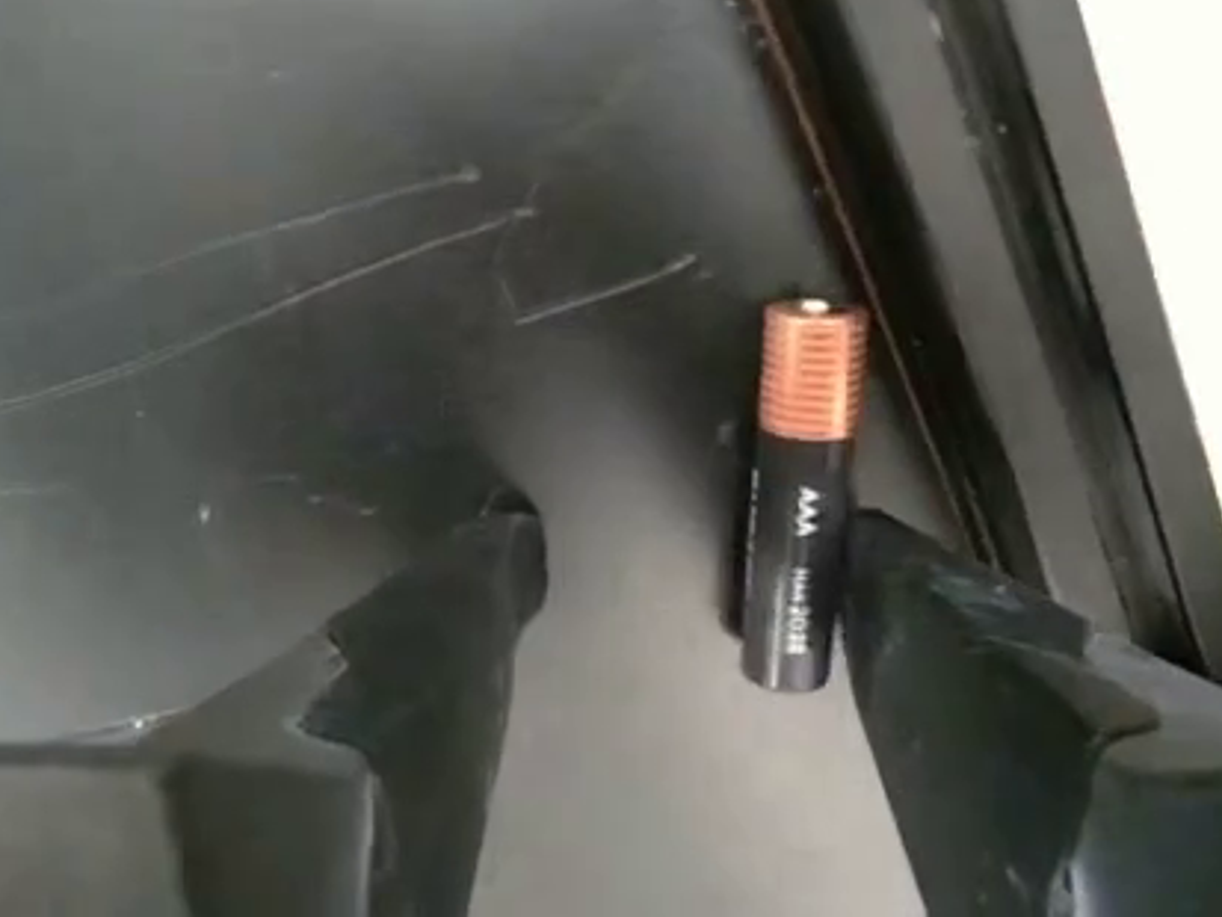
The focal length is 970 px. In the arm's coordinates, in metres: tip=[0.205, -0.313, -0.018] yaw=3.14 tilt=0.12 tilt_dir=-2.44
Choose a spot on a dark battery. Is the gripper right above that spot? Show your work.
Dark battery: at (791, 492)
Where the gripper would land: (658, 553)
Offset right in the picture ~ 0.012 m
Offset up in the picture ~ 0.010 m
Picture right, in the arm's axes = (cos(yaw), sin(yaw)) = (cos(3.14), sin(3.14)) = (-1.000, 0.002)
Picture up, in the arm's axes = (-sin(yaw), cos(yaw)) = (-0.002, -1.000)
Move = offset right * picture right + offset up * picture up = 0.012 * (-1.000, 0.002) + 0.010 * (-0.002, -1.000) = (-0.012, -0.010) m
Target = tip + move = (0.205, -0.313) + (-0.012, -0.010) = (0.193, -0.323) m
Distance to move = sqrt((-0.012)**2 + (-0.010)**2) = 0.016 m
Lined up (within 0.02 m)? 0.016 < 0.02, so yes
